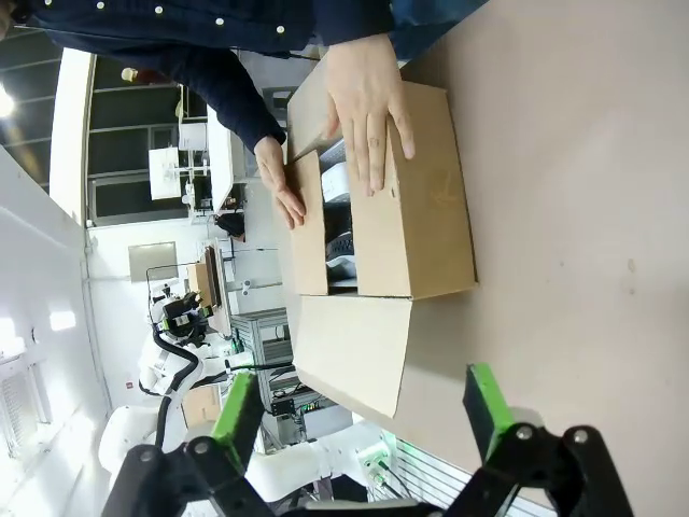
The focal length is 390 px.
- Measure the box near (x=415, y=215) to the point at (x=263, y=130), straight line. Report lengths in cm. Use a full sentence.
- The point at (x=263, y=130) lies at a distance from the box near (x=415, y=215) of about 37.8 cm.
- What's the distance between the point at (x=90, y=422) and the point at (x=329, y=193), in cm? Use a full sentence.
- In the real scene, the point at (x=90, y=422) and the point at (x=329, y=193) are separated by 472.4 cm, point to point.
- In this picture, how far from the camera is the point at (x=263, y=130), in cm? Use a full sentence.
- Measured from the camera, the point at (x=263, y=130) is 65.0 cm away.
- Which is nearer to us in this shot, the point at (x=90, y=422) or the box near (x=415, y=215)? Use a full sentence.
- Weighing the point at (x=90, y=422) against the box near (x=415, y=215) for camera distance, the nearer is the box near (x=415, y=215).
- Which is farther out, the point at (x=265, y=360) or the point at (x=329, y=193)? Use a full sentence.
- Given the point at (x=265, y=360) and the point at (x=329, y=193), the farther one from the lens is the point at (x=265, y=360).
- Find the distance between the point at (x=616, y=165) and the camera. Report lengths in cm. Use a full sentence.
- The estimated depth of the point at (x=616, y=165) from the camera is 27.4 cm.
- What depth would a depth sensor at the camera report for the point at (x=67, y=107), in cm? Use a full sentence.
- From the lens, the point at (x=67, y=107) is about 428.5 cm away.
